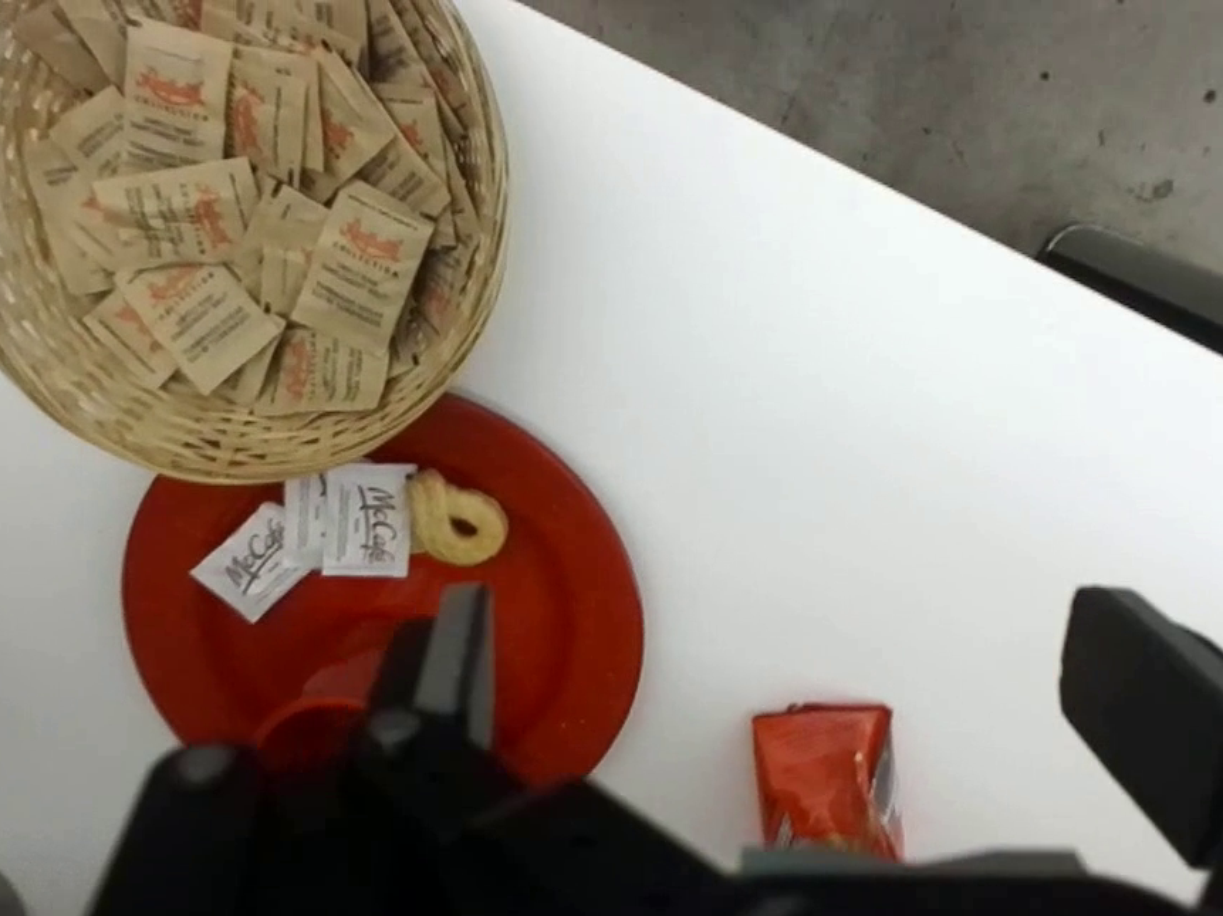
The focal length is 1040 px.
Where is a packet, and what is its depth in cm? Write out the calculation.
Pixel: (212, 328)
Opposite edges: (168, 267), (245, 362)
Apparent span = √((245 - 168)² + (362 - 267)²) = 122 px
Physical span ≈ 4.9 cm
Depth = focal length · physical span / apparent span = 1040 · 4.9 / 122 = 41.8 cm
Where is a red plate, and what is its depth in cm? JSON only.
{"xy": [225, 669], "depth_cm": 53.4}
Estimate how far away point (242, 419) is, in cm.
44.2
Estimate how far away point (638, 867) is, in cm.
8.8
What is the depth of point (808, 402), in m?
0.47
